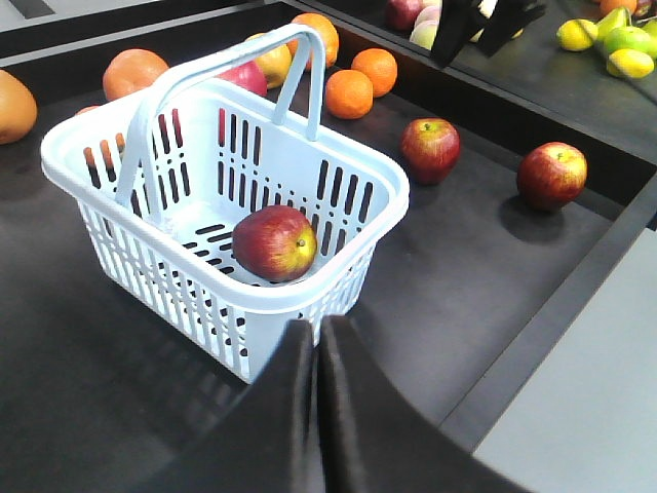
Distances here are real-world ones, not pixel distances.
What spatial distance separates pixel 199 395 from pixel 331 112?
19.41 inches

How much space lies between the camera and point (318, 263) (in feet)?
1.742

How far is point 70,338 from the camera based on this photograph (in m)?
0.464

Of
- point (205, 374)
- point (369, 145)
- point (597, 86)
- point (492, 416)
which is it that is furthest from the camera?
point (597, 86)

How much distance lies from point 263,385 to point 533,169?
595 millimetres

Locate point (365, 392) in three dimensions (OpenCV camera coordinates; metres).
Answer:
(0.009, 0.027, 0.084)

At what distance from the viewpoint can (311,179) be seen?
49.2cm

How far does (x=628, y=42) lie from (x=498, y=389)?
2.926 ft

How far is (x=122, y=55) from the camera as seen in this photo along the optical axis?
0.701 metres

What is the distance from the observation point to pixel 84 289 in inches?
19.97

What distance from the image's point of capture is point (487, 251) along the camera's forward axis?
0.593m

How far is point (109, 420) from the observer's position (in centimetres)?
41.1

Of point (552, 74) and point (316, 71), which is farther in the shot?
point (552, 74)

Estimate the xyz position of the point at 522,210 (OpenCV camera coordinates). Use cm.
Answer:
(26.6, -2.3, 65.4)

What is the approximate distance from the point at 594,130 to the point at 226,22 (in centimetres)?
62.4

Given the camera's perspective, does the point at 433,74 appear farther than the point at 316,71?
Yes

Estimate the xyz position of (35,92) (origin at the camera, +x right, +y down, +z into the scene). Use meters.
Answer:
(-0.387, -0.188, 0.717)

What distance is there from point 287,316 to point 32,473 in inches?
8.69

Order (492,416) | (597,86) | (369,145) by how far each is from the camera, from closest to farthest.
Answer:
(492,416) → (369,145) → (597,86)

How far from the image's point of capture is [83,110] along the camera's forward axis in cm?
72.7

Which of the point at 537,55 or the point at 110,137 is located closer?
the point at 110,137

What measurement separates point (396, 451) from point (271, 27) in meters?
1.018

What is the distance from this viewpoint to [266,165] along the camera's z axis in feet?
1.709
